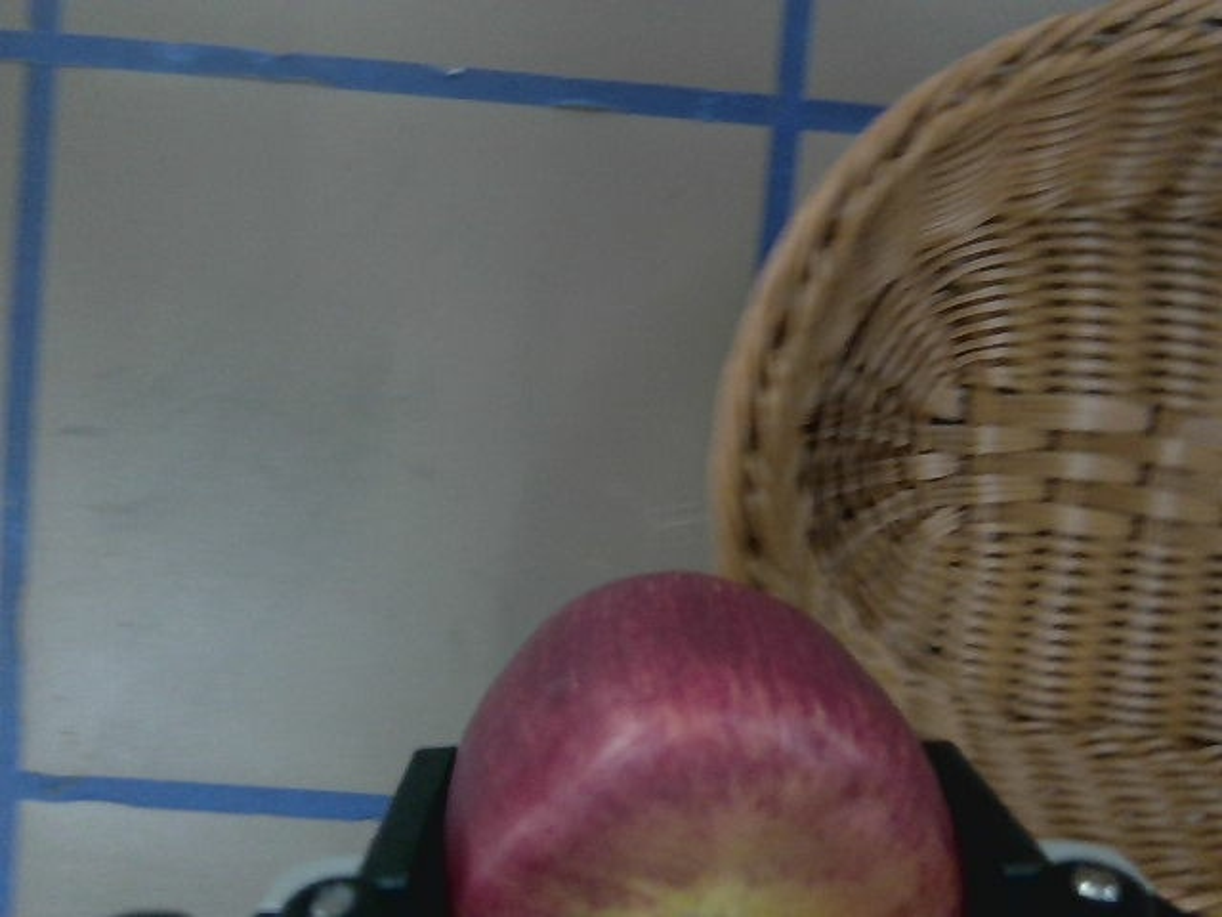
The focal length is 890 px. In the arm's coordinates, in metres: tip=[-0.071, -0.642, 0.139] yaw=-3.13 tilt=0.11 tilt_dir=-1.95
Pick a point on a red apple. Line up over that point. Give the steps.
Red apple: at (680, 753)
Where the gripper would land: (680, 778)
Offset right in the image ≈ -0.004 m
Offset up in the image ≈ 0.017 m
Image right, in the arm's axes = (cos(yaw), sin(yaw)) = (cos(-3.13), sin(-3.13)) = (-1.000, -0.012)
Image up, in the arm's axes = (-sin(yaw), cos(yaw)) = (0.012, -1.000)
Move = offset right × image right + offset up × image up = -0.004 × (-1.000, -0.012) + 0.017 × (0.012, -1.000) = (0.004, -0.017) m
Goal = tip + move = (-0.071, -0.642) + (0.004, -0.017) = (-0.067, -0.659) m
Distance to move = √(0.004² + (-0.017)²) = 0.017 m
Lined up before moving (within 0.02 m)? 0.017 < 0.02, so yes
